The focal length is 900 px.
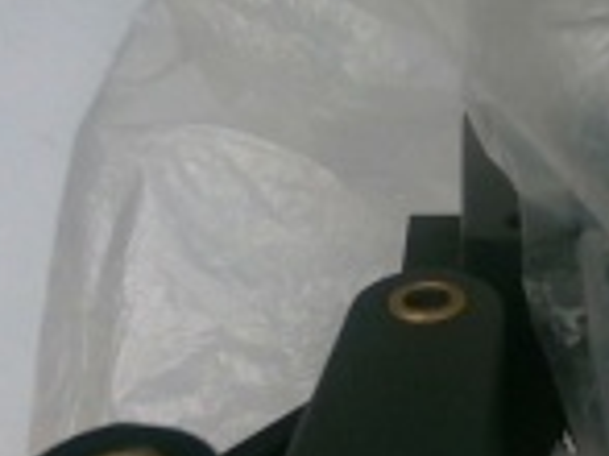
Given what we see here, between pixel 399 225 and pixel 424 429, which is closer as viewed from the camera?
pixel 424 429

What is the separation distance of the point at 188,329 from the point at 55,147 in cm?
5.7

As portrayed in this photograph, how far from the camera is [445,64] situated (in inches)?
6.16

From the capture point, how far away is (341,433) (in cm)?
6.6

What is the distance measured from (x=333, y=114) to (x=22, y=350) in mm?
69

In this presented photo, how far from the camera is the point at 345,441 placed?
0.212ft

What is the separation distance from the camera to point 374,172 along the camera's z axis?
6.21 inches

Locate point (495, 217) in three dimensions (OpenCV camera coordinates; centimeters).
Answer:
(2.0, -0.1, 9.3)

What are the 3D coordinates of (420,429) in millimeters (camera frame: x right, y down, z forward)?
(8, 15, 65)

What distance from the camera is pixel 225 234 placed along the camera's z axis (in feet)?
0.54

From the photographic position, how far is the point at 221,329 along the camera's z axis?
155 millimetres

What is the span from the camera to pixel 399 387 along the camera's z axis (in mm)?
70

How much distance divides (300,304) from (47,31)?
9.6cm

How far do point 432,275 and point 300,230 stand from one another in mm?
76

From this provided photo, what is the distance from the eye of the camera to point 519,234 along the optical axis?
0.09m

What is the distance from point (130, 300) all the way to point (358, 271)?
4.1 cm

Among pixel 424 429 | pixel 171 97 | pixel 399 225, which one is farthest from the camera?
pixel 171 97

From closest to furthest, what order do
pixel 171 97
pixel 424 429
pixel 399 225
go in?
pixel 424 429
pixel 399 225
pixel 171 97

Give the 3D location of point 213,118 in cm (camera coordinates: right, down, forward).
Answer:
(-1.6, -2.1, 17.6)

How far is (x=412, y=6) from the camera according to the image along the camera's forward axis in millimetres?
162

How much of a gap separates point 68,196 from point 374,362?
0.12m

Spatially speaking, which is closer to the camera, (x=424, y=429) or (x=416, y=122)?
(x=424, y=429)

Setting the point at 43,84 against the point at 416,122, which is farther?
the point at 43,84
